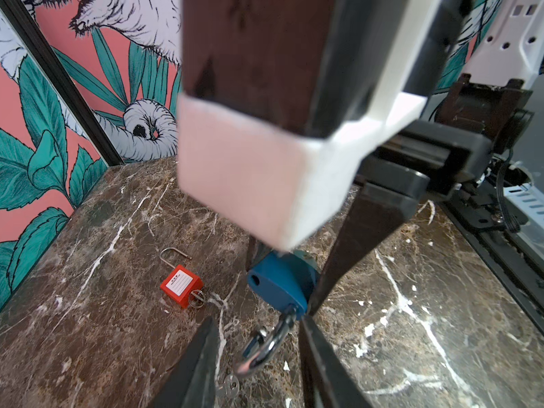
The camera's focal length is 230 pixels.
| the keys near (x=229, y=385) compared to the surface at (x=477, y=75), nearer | keys near (x=229, y=385) |
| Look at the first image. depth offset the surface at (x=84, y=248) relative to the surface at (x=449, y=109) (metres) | 0.098 |
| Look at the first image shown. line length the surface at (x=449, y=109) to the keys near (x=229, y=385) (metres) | 0.410 |
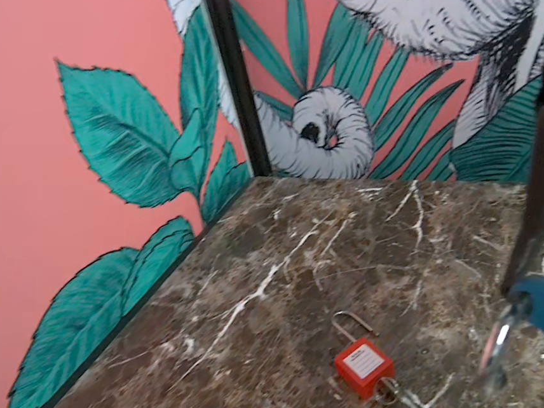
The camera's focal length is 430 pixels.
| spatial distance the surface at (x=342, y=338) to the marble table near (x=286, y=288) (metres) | 0.113 |
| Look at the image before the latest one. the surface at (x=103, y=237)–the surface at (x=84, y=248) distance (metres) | 0.036 |
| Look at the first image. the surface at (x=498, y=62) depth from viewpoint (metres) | 0.273 |
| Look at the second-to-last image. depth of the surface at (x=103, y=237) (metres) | 0.425 |
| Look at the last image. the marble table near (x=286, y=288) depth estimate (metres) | 0.536 |
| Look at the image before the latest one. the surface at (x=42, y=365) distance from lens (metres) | 0.280 |
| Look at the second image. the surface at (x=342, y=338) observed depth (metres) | 0.444 |
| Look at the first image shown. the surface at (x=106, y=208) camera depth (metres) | 0.484 |
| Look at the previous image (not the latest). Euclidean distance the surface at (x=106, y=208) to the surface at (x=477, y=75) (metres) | 0.662 |
